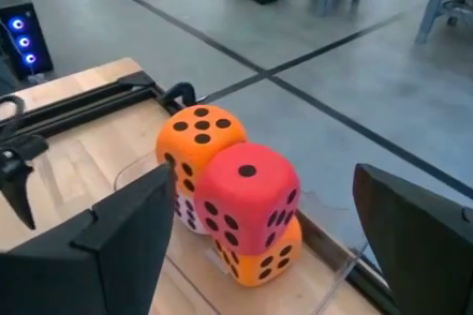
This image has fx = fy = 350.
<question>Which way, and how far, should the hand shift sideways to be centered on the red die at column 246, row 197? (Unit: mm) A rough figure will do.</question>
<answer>Left by 3 millimetres</answer>
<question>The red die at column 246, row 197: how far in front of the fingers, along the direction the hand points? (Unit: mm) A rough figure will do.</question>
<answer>~166 millimetres</answer>
